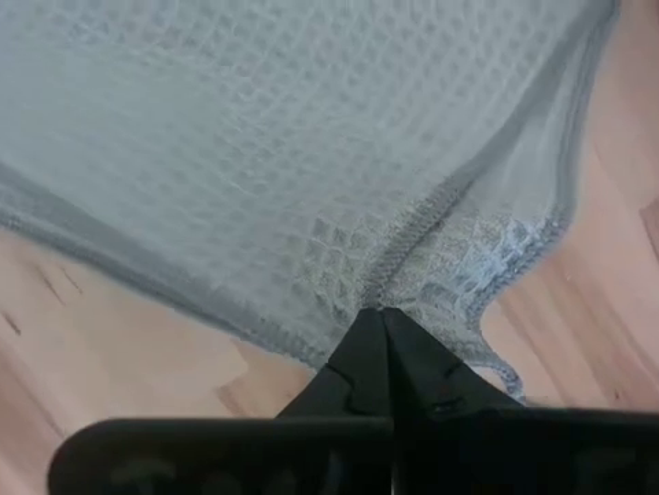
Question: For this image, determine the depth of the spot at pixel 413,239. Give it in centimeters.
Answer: Approximately 17.4 cm.

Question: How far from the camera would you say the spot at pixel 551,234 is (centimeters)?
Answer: The depth is 18.2 cm.

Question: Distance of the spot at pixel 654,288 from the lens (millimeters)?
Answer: That's 191 mm.

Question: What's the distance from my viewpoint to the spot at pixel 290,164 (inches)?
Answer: About 7.1 in.

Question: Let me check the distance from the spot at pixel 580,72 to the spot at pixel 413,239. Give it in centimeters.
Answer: I'd say 9.1 cm.

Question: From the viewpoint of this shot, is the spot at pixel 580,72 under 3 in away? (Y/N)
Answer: N

